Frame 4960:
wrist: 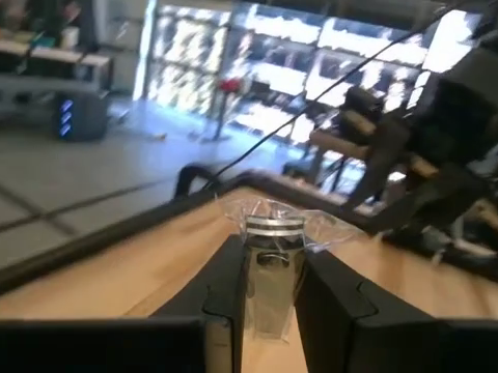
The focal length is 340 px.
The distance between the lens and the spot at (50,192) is 91.7 inches.
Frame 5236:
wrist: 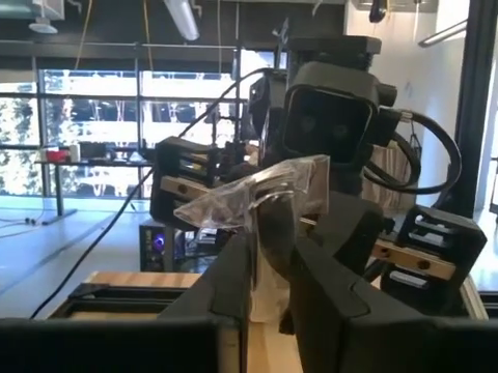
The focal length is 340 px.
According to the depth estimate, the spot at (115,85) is 167.2 inches from the camera.
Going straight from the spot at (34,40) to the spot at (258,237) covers 206.7 inches.
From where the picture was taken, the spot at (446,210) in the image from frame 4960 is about 10.1 inches away.
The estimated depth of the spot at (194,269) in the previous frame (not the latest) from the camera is 16.7 inches.
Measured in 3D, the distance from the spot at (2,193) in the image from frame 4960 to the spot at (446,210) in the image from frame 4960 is 102.2 inches.
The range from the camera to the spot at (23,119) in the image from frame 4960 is 145.8 inches.
